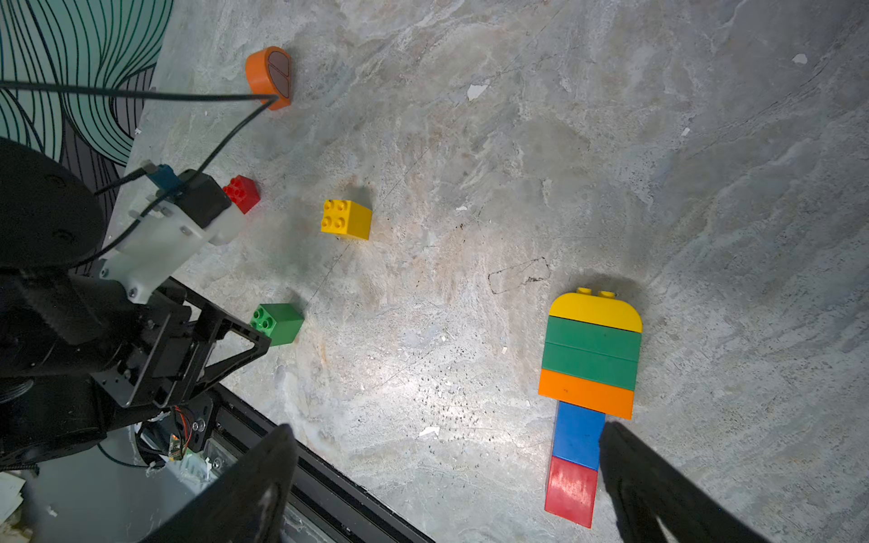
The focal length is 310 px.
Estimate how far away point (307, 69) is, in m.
0.389
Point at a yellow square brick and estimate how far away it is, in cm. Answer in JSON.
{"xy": [345, 216], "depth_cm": 31.0}
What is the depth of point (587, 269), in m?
0.263
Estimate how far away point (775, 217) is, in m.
0.225
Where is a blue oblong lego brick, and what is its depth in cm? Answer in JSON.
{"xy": [577, 423], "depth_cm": 22.7}
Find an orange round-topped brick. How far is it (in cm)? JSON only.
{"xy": [267, 66], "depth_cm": 36.6}
